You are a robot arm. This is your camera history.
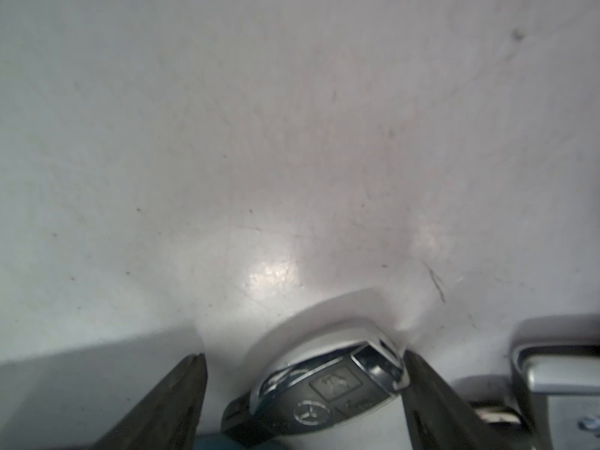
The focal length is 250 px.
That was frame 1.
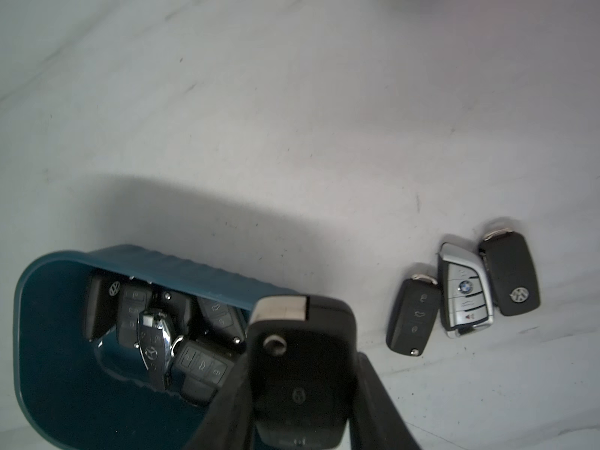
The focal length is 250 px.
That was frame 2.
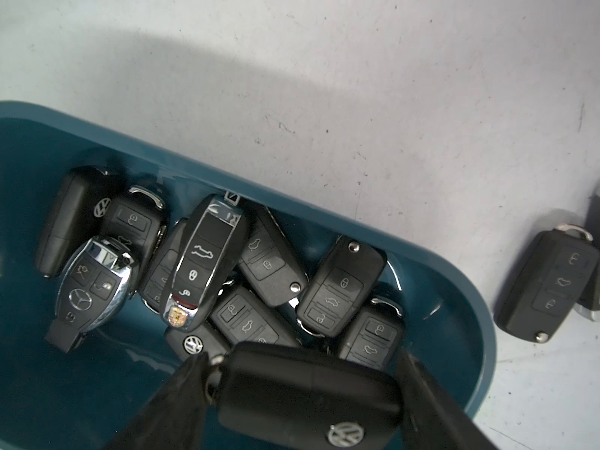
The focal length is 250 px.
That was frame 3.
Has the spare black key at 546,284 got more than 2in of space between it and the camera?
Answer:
yes
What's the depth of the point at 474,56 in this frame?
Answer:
5.4in
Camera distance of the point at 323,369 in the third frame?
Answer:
3.3in
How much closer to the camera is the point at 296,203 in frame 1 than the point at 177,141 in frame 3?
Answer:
3.6in
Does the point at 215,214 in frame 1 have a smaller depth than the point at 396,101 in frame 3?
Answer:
yes
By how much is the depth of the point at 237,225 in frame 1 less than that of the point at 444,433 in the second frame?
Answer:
6.9in
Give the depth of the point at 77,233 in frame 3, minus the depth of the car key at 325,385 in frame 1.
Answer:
2.2in
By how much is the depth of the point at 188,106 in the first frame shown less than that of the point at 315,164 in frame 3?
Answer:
3.8in
